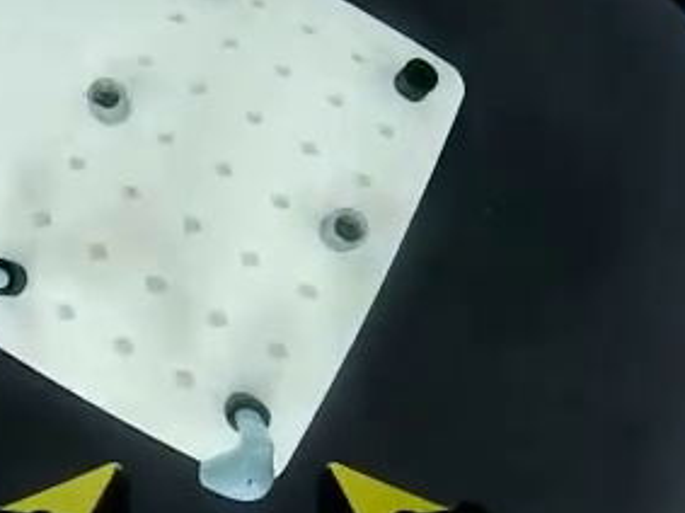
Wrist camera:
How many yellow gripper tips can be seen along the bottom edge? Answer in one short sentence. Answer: There are two yellow gripper tips.
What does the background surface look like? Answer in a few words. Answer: A plain, dark surface
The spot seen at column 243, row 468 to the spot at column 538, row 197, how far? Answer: 14.9 cm
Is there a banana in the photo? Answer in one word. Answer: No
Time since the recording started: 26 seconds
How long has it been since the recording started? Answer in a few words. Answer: 26 seconds
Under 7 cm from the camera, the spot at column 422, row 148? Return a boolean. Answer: False
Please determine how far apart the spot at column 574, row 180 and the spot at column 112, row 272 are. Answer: 18.1 cm
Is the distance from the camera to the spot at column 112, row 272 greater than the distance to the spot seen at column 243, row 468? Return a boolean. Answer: True
